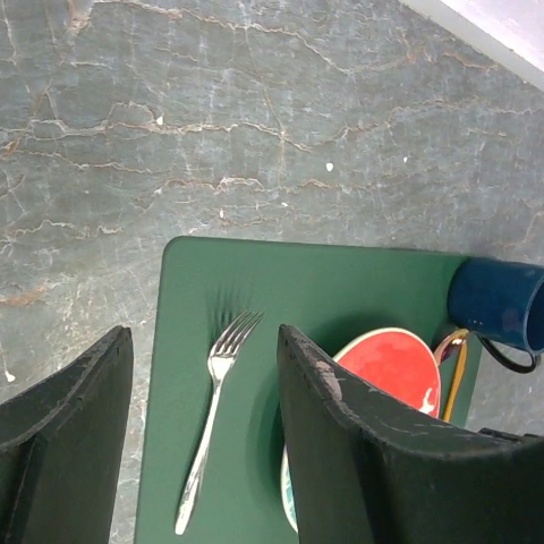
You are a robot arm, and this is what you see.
Question: The mug at (507, 295) sideways from the fingers: how far?
Answer: Right by 29.6 centimetres

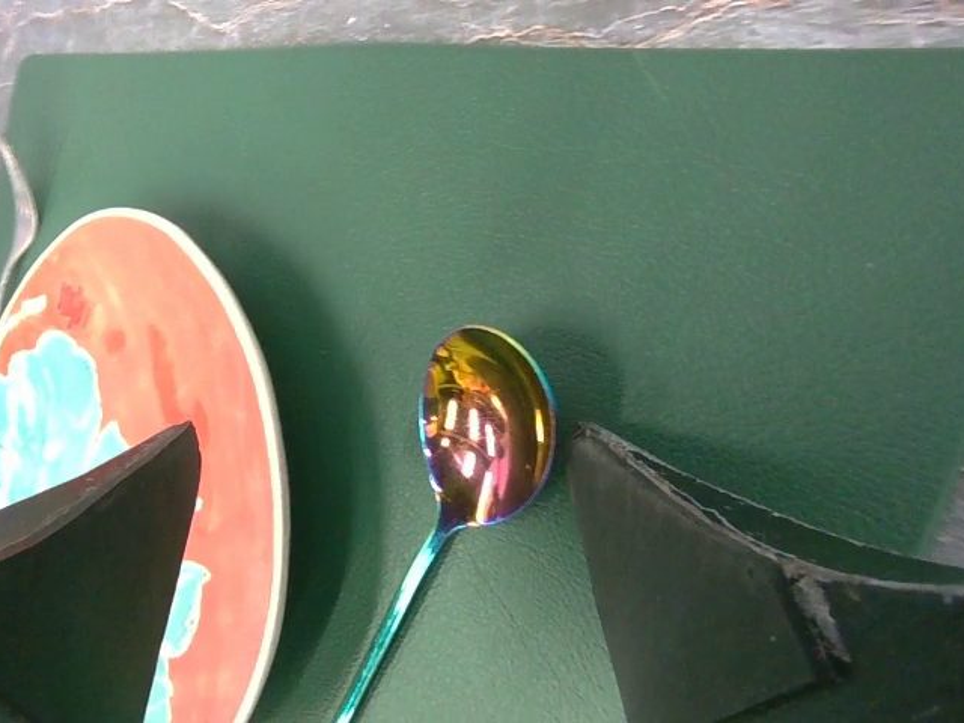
Question: The iridescent spoon at (487, 405) sideways from the fingers: how far?
Answer: Right by 2.3 centimetres

